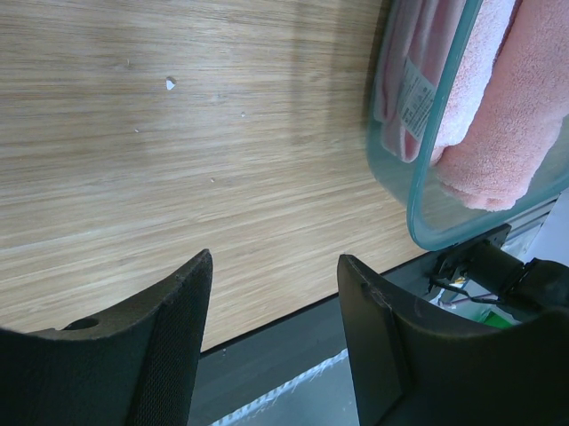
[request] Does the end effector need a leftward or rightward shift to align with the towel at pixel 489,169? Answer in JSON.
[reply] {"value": "right"}
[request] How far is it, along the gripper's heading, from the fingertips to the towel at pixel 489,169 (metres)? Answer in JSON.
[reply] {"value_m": 0.111}
